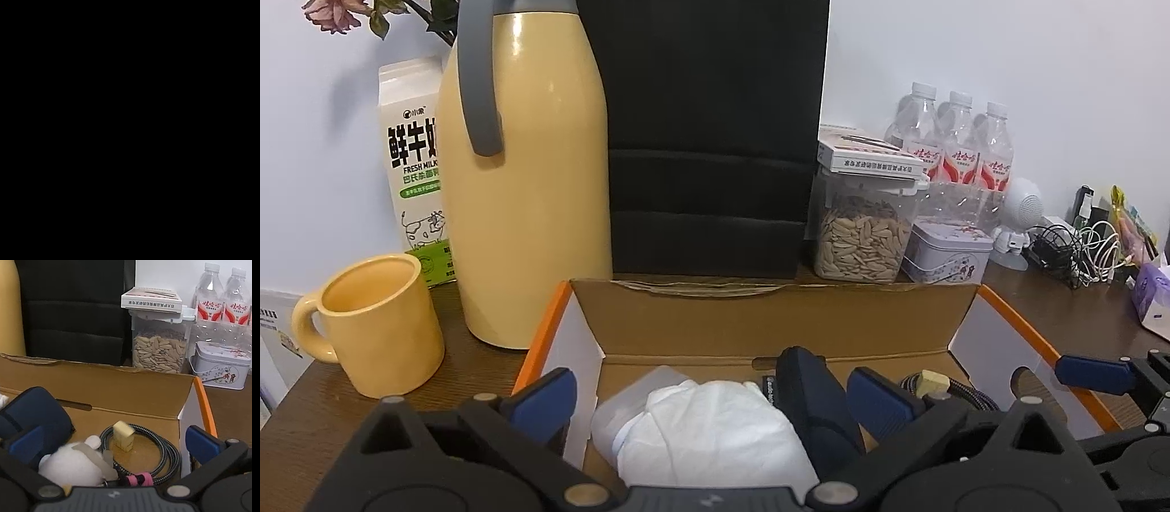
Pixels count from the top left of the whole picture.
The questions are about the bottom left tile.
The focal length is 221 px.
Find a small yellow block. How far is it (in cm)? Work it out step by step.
Pixel: (123, 435)
Edge pixels: (113, 428), (133, 442)
Apparent span = √((133 − 113)² + (442 − 428)²) = 24 px
Physical span ≈ 2.6 cm
Depth = focal length × physical span / apparent span = 221 × 2.6 / 24 = 23.9 cm
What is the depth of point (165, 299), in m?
0.32
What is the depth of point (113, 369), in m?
0.27
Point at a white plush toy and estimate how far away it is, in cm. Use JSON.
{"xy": [73, 463], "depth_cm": 15.9}
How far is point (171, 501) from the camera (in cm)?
5.3
